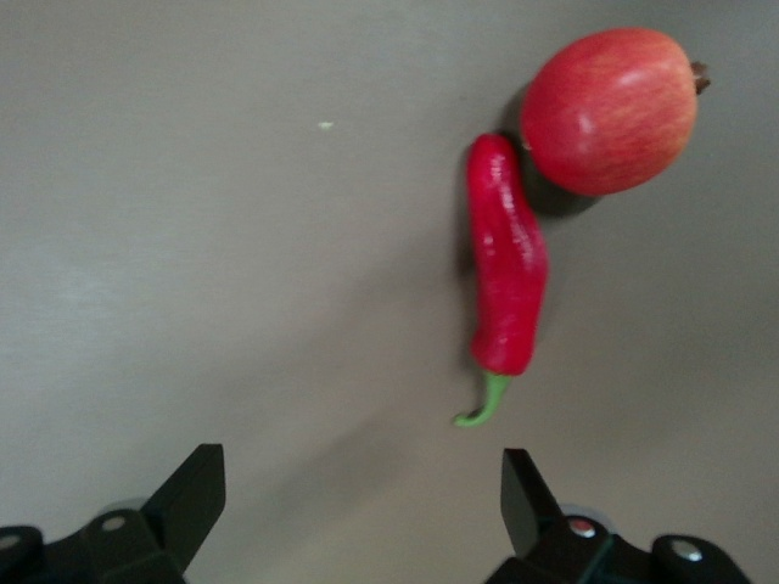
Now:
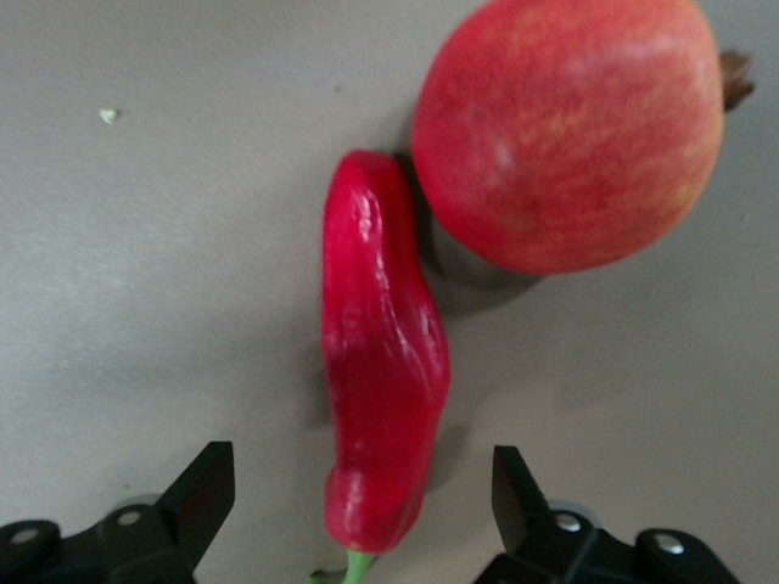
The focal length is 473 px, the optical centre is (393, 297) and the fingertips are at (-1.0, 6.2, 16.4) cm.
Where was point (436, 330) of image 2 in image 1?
[539, 236]
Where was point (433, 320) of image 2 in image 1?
[537, 230]
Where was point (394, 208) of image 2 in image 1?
[512, 166]
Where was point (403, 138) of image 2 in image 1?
[505, 124]
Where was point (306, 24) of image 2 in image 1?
[440, 61]
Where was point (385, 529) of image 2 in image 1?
[517, 360]
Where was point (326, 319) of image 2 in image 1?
[474, 235]
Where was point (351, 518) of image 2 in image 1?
[497, 356]
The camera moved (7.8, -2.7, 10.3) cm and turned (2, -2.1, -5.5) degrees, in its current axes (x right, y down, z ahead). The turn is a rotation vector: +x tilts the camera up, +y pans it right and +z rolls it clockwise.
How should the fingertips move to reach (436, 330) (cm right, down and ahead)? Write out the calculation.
Match in image 1: (539, 236)
Lens distortion: small
With the camera's turn undone = (539, 236) rotated by (-2, 2.1, 5.5) degrees = (562, 267)
Shift in x = 562 - 436 = 126 px
Pixels from centre = 562 - 393 = 169 px
Depth = (focal length * move right - pixels from centre * move ahead) / shift = (473 * 7.8 - 169 * 10.3) / 126 = (3689.4 - 1740.7) / 126 = 1948.7 / 126 = 15.5 cm
Right of the camera = (x - centre x) * depth / focal length = (436 - 393) * 15.5 / 473 = 1.4 cm
Down from the camera = (y - centre y) * depth / focal length = (330 - 297) * 15.5 / 473 = 1.1 cm
From the fingertips = (right, down, depth) - fingertips = (1.4, 1.1, 15.5) - (-1.0, 6.2, 16.4) = (2.4, -5.1, -0.9) cm
Between the fingers? no
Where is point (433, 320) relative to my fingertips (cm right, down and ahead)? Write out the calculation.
Match in image 1: (537, 230)
Lens distortion: small
With the camera's turn undone = (537, 230) rotated by (-2, 2.1, 5.5) degrees = (561, 261)
Shift in x = 561 - 433 = 128 px
Pixels from centre = 561 - 393 = 168 px
Depth = (focal length * move right - pixels from centre * move ahead) / shift = (473 * 7.8 - 168 * 10.3) / 128 = (3689.4 - 1730.4) / 128 = 1959 / 128 = 15.3 cm
Right of the camera = (x - centre x) * depth / focal length = (433 - 393) * 15.3 / 473 = 1.3 cm
Down from the camera = (y - centre y) * depth / focal length = (320 - 297) * 15.3 / 473 = 0.7 cm
From the fingertips = (right, down, depth) - fingertips = (1.3, 0.7, 15.3) - (-1.0, 6.2, 16.4) = (2.3, -5.5, -1.1) cm
Between the fingers? no
